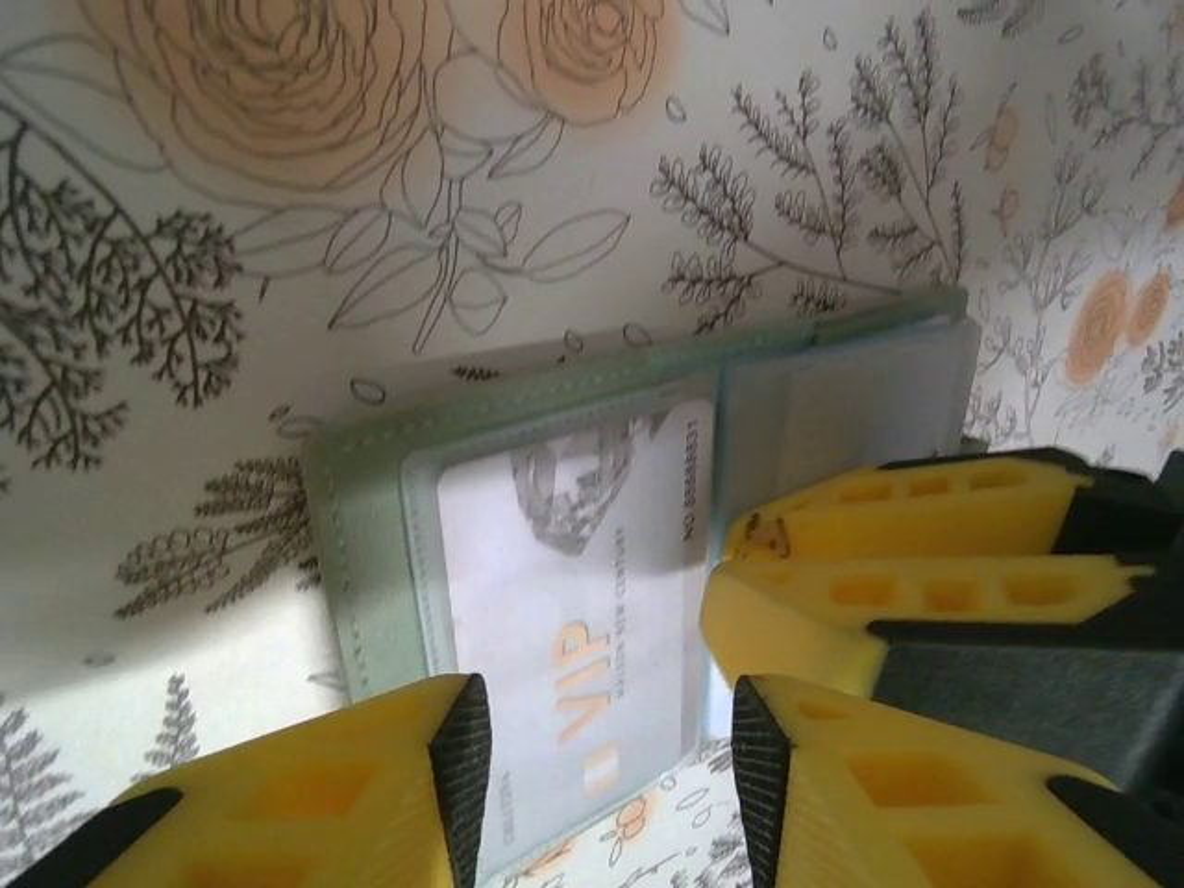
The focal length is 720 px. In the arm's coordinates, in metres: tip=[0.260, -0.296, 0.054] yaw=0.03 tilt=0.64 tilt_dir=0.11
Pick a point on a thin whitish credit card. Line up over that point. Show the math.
Thin whitish credit card: at (574, 531)
Spot straight below the gripper: (497, 599)
Error right in the image ≈ 0.015 m
Error up in the image ≈ 0.008 m
Image right, in the arm's axes = (cos(yaw), sin(yaw)) = (cos(0.03), sin(0.03)) = (1.000, 0.030)
Image up, in the arm's axes = (-sin(yaw), cos(yaw)) = (-0.030, 1.000)
Move = error right × image right + error up × image up = 0.015 × (1.000, 0.030) + 0.008 × (-0.030, 1.000) = (0.015, 0.008) m
Goal = tip + move = (0.260, -0.296) + (0.015, 0.008) = (0.275, -0.288) m
Distance to move = √(0.015² + 0.008²) = 0.017 m
Lined up before moving (within 0.02 m)? 0.017 < 0.02, so yes
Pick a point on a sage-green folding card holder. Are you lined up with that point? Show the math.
Sage-green folding card holder: at (524, 528)
Spot straight below the gripper: (497, 599)
Error right in the image ≈ 0.006 m
Error up in the image ≈ 0.011 m
Image right, in the arm's axes = (cos(yaw), sin(yaw)) = (cos(0.03), sin(0.03)) = (1.000, 0.030)
Image up, in the arm's axes = (-sin(yaw), cos(yaw)) = (-0.030, 1.000)
Move = error right × image right + error up × image up = 0.006 × (1.000, 0.030) + 0.011 × (-0.030, 1.000) = (0.006, 0.011) m
Goal = tip + move = (0.260, -0.296) + (0.006, 0.011) = (0.266, -0.285) m
Distance to move = √(0.006² + 0.011²) = 0.013 m
Lined up (within 0.02 m)? 0.013 < 0.02, so yes
